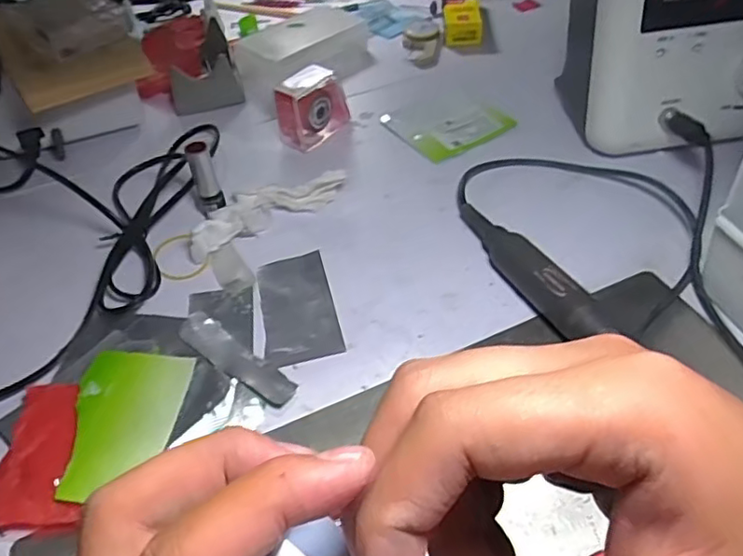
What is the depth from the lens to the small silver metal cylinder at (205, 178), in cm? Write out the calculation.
Opposite edges: (192, 141), (215, 210)
Physical size parallel to the image plane ≈ 5.3 cm
Size in the image = √((215 − 192)² + (210 − 141)²) = 73 px
Focal length ≈ 610 px
Depth = focal length × physical size / size in the image = 610 × 5.3 / 73 = 44.3 cm
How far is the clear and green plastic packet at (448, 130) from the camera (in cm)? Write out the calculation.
Opposite edges: (380, 117), (516, 124)
Physical size parallel to the image plane ≈ 11.8 cm
Size in the image = √((516 − 380)² + (124 − 117)²) = 136 px
Depth = focal length × physical size / size in the image = 610 × 11.8 / 136 = 52.9 cm
